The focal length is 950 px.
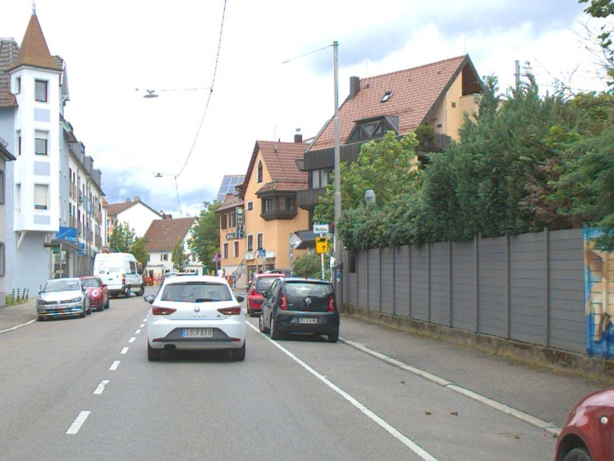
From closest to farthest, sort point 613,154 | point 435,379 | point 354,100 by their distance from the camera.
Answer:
point 613,154, point 435,379, point 354,100

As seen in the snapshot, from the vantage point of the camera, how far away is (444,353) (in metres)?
18.4

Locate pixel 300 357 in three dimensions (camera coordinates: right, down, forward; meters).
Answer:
(-0.12, 2.27, 17.71)

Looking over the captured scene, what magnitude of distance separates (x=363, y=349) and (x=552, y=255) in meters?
5.88

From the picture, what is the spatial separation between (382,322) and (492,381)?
13726 millimetres

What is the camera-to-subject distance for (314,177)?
232ft

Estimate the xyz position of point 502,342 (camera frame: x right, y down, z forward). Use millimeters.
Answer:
(3614, 1983, 17920)

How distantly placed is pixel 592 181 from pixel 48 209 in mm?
48890

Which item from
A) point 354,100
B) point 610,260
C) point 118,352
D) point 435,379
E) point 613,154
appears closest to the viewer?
point 613,154

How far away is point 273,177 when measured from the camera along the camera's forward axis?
251 ft

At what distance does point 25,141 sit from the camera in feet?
182

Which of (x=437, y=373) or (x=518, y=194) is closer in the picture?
(x=437, y=373)

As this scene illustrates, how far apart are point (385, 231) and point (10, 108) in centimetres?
3669

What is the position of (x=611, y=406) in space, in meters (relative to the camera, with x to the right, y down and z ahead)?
(1.70, 0.94, 5.43)

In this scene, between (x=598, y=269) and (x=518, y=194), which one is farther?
(x=518, y=194)

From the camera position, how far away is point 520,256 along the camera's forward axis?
1729 cm

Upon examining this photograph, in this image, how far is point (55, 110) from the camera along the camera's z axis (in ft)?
187

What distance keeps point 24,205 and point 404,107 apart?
27.1 m

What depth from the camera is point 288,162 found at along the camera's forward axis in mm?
78520

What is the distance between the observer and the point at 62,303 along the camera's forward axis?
33.7 m

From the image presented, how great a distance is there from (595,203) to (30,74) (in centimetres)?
4911

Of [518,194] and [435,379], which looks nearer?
[435,379]

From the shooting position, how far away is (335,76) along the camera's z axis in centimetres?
3465
